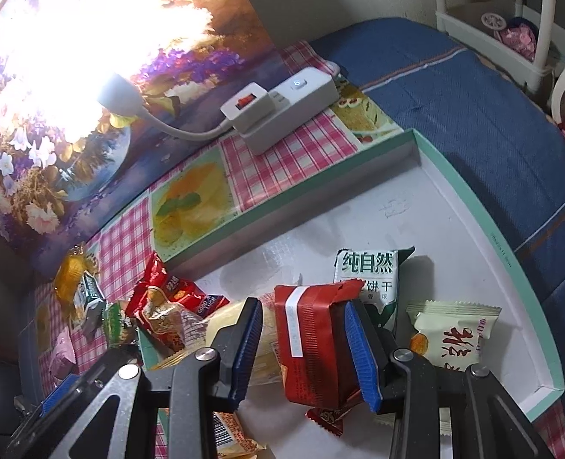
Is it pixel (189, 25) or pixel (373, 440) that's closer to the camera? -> pixel (373, 440)
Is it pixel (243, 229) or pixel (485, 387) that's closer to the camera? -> pixel (485, 387)
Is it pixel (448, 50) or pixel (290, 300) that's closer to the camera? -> pixel (290, 300)
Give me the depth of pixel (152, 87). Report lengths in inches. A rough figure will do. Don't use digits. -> ten inches
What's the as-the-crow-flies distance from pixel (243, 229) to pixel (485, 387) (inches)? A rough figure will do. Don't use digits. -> eight inches
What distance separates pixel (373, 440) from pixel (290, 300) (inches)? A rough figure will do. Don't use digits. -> five inches
